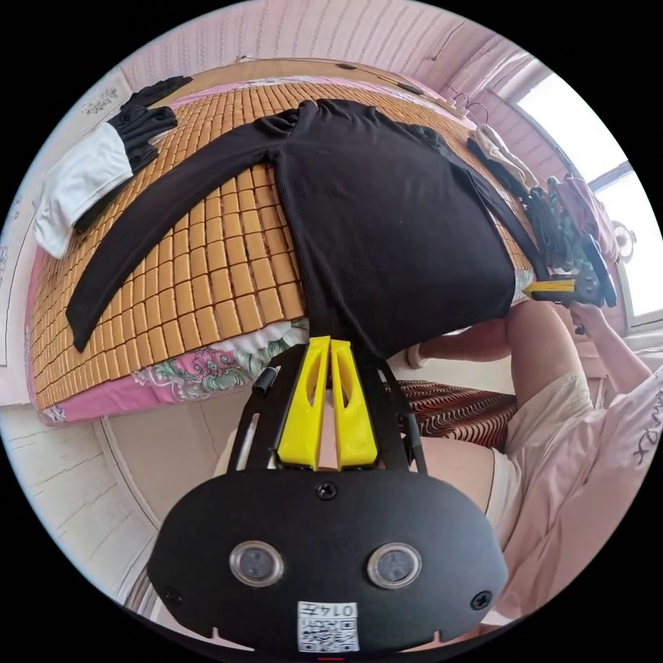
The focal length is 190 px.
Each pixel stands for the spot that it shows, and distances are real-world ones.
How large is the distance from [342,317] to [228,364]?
0.143m

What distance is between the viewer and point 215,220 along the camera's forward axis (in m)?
0.201

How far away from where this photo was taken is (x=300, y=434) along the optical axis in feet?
0.217

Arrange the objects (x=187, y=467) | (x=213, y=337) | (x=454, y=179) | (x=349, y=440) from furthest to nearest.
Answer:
1. (x=187, y=467)
2. (x=454, y=179)
3. (x=213, y=337)
4. (x=349, y=440)

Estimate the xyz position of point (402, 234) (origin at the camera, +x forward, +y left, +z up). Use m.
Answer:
(0.255, -0.100, 0.151)

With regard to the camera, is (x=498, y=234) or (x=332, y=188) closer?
(x=332, y=188)

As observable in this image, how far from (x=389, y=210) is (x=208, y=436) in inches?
37.10

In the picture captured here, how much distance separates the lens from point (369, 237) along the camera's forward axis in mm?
241

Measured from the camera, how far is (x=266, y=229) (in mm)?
218

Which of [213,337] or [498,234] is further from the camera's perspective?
[498,234]

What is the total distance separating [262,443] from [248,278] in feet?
0.628

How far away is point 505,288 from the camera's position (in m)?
0.318

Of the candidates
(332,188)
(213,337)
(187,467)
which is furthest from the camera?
(187,467)

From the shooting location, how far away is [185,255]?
7.45 inches

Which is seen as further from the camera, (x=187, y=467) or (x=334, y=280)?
(x=187, y=467)

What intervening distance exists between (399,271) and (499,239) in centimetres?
33.5

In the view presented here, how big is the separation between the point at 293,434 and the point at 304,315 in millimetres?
166

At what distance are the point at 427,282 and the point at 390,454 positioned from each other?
0.259m

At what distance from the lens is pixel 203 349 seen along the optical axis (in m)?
0.188

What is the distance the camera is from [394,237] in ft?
0.820

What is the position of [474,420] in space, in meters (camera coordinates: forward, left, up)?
(0.306, -0.273, -0.163)

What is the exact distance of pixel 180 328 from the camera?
18.0cm

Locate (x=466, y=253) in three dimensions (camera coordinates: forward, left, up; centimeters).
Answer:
(28.6, -23.7, 15.0)
